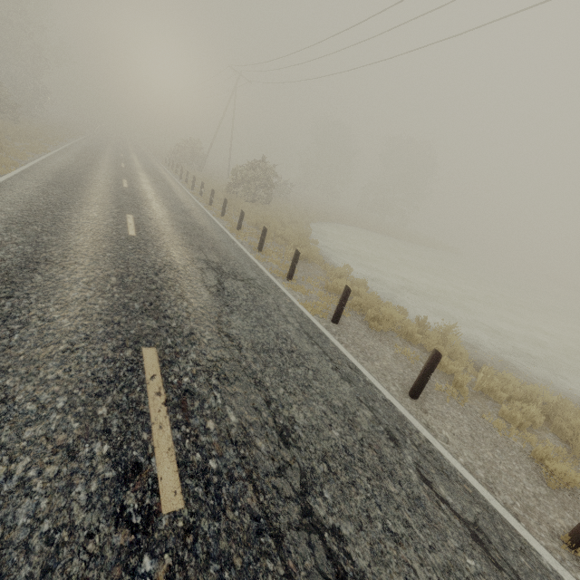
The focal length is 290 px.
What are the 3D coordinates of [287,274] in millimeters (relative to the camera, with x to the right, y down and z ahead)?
(-73, -509, 9312)

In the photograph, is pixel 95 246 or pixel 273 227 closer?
pixel 95 246

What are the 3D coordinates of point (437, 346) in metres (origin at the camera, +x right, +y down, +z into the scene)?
(3.70, 1.42, 7.29)

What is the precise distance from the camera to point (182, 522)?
2.34 meters

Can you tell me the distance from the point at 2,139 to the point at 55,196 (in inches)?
448

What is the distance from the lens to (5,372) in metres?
3.11

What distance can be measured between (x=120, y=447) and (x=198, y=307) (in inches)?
119

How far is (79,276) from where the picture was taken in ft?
17.3

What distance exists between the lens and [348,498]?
297 centimetres

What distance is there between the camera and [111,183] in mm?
13531

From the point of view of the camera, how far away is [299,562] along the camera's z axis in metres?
2.34

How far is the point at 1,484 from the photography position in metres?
2.23

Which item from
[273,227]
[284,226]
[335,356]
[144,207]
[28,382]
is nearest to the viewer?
[28,382]

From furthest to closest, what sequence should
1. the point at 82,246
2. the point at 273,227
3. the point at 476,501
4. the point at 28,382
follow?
the point at 273,227, the point at 82,246, the point at 476,501, the point at 28,382

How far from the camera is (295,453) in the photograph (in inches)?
128

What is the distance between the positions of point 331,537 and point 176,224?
33.4 feet

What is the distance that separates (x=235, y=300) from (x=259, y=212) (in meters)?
14.5

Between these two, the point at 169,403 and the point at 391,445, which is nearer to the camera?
the point at 169,403

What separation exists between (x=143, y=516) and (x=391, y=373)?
4.90 meters

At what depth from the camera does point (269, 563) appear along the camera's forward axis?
2.27 meters

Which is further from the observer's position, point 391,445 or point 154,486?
point 391,445

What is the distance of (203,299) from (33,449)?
3.62 m
